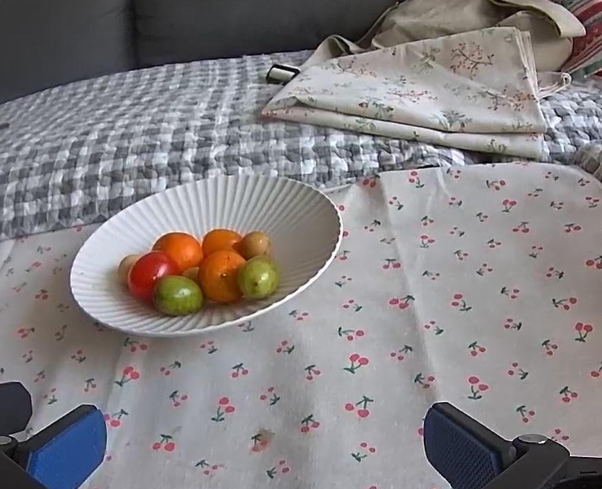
Find the depth of the cherry-print cloth at (508,305). Tell me briefly.
Answer: From the viewpoint of this photo, the cherry-print cloth at (508,305) is 34.3cm away.
